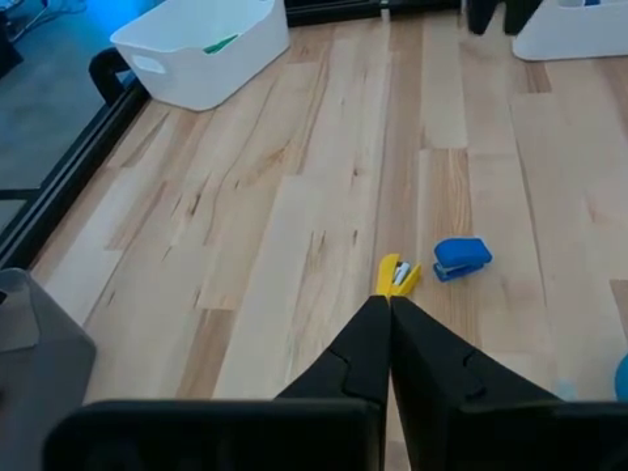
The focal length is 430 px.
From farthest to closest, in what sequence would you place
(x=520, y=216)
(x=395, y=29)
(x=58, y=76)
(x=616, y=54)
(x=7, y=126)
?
(x=58, y=76), (x=7, y=126), (x=395, y=29), (x=616, y=54), (x=520, y=216)

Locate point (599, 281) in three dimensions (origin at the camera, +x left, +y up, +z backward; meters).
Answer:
(-0.196, -0.032, -0.272)

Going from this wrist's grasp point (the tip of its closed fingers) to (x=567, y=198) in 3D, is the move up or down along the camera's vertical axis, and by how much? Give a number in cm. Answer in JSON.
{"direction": "up", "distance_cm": 5.0}

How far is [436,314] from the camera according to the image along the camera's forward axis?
11.31 inches

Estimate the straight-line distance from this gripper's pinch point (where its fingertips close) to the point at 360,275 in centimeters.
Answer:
21.6

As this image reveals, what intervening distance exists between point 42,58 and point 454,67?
3.521 meters

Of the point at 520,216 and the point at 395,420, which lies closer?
the point at 395,420

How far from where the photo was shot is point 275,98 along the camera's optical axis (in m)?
0.515

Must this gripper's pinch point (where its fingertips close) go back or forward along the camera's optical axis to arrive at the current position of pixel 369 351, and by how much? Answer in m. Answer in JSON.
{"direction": "back", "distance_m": 0.035}

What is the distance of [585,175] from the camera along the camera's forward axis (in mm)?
333

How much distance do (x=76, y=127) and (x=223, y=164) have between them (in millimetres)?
2318

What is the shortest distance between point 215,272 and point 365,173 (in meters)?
0.162

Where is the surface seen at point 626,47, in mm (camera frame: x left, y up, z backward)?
(-325, 196, -413)

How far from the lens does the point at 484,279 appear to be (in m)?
0.295

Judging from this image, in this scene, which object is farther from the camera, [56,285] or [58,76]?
[58,76]

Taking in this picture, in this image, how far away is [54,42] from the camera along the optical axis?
327.5 cm

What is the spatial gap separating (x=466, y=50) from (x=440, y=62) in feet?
0.124

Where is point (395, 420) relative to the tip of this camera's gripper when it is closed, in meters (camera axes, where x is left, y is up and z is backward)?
(-0.030, -0.092, -0.142)

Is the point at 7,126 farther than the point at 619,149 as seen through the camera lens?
Yes

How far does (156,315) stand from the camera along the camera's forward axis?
345mm

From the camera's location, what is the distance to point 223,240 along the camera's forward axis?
0.382m

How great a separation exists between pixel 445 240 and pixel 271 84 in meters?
0.343

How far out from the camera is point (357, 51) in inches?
21.48

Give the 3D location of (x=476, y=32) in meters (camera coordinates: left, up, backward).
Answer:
(-0.099, 0.123, -0.249)

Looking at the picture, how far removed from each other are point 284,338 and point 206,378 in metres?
0.060

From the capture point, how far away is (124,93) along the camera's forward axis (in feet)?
1.874

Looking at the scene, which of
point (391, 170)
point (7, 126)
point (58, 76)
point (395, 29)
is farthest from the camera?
point (58, 76)
